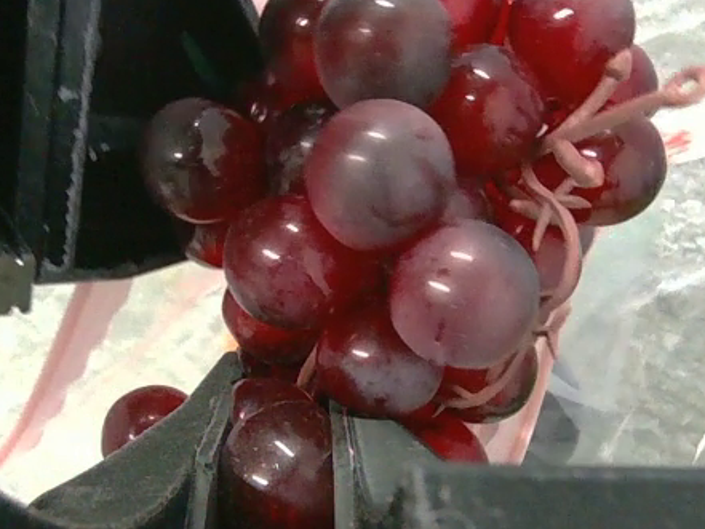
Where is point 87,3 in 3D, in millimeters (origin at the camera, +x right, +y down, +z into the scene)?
(-37, -36, 95)

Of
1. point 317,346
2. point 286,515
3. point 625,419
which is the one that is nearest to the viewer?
point 286,515

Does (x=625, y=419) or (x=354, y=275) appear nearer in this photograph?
(x=354, y=275)

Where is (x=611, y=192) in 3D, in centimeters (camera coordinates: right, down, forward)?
(4.2, -1.2, 11.6)

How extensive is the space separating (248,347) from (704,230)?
0.374m

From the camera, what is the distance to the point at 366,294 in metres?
0.105

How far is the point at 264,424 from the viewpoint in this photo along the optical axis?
98 mm

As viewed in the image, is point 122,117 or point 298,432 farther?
point 122,117

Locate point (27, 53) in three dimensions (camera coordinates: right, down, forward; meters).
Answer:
(-0.045, -0.029, 0.095)

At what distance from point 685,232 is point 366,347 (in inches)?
14.56

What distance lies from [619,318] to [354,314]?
32.7 centimetres

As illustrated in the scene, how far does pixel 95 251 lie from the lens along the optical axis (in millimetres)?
125

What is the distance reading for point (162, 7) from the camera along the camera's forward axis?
12.0 centimetres

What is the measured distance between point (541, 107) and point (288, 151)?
4.1 centimetres

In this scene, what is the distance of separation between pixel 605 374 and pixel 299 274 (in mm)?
319

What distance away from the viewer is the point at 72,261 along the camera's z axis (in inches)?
4.63

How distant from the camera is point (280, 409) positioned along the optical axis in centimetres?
10.1

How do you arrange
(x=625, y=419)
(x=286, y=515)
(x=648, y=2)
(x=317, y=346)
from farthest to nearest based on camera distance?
(x=648, y=2) > (x=625, y=419) > (x=317, y=346) > (x=286, y=515)

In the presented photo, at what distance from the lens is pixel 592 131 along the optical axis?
0.363 ft

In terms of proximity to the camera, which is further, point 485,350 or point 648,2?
point 648,2

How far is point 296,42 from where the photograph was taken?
118mm

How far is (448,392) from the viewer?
4.42 inches

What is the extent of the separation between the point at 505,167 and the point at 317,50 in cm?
3.5
